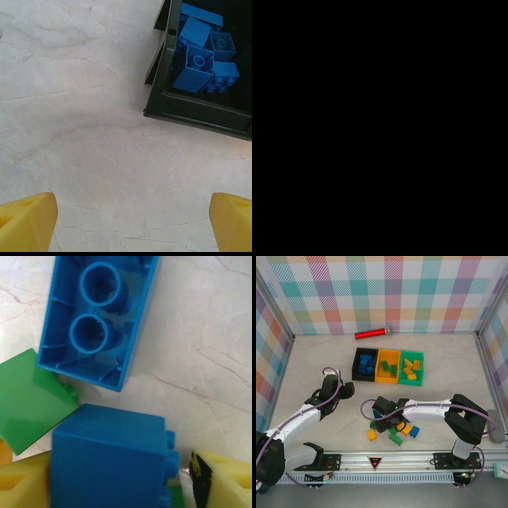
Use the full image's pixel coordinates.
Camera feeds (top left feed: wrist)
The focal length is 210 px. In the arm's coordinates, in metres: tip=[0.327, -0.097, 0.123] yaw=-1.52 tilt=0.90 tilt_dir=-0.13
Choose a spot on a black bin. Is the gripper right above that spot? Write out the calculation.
Black bin: pixel (203, 113)
Where the gripper would land: (106, 212)
Offset right in the image ≈ 0.084 m
Offset up in the image ≈ 0.088 m
Image right, in the arm's axes = (cos(yaw), sin(yaw)) = (cos(-1.52), sin(-1.52)) = (0.051, -0.999)
Image up, in the arm's axes = (-sin(yaw), cos(yaw)) = (0.999, 0.051)
Move = offset right × image right + offset up × image up = 0.084 × (0.051, -0.999) + 0.088 × (0.999, 0.051) = (0.092, -0.079) m
New position = tip + move = (0.327, -0.097) + (0.092, -0.079) = (0.419, -0.176) m
Distance to move = √(0.092² + (-0.079)²) = 0.121 m
Lined up (within 0.02 m)? 0.121 ≥ 0.02, so no
